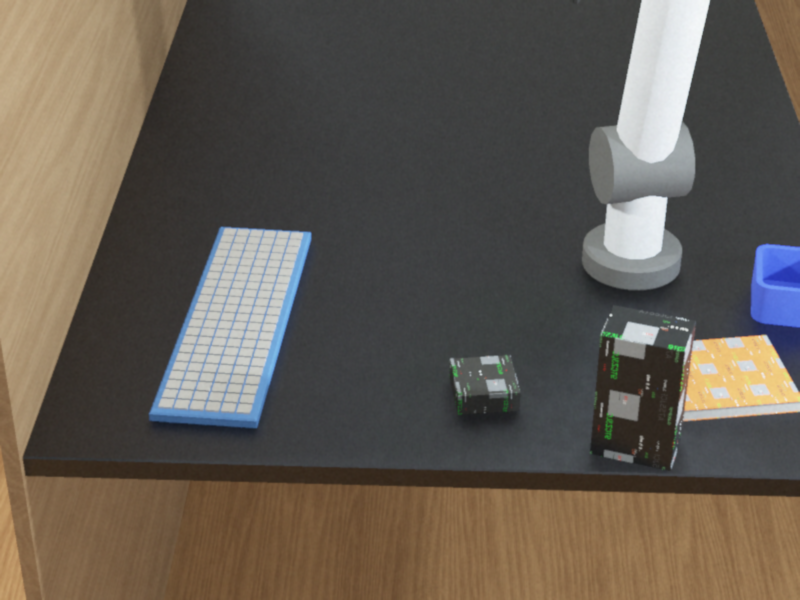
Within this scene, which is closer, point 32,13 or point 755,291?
point 32,13

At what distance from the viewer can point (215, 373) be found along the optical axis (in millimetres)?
2006

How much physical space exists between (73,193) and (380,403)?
1.647ft

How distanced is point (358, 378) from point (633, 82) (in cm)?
50.7

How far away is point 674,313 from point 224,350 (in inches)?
23.42

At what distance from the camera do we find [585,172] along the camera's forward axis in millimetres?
2465

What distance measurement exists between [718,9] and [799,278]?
92.6 cm

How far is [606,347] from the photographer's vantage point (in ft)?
5.951

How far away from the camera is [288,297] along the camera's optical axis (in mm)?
2149

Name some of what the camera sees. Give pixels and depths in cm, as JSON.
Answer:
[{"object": "keyboard", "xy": [233, 329], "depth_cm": 208.3}]

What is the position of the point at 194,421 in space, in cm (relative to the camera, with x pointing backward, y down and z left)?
(-194.1, 14.5, 24.6)

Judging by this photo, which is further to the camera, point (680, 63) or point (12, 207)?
point (680, 63)

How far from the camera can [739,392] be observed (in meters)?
1.977

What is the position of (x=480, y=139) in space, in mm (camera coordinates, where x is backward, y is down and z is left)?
(-2551, -252, -127)

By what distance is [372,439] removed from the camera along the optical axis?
1.923 meters

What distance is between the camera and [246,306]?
2126mm

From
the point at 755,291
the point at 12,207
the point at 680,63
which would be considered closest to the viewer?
the point at 12,207

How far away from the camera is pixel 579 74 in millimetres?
2747
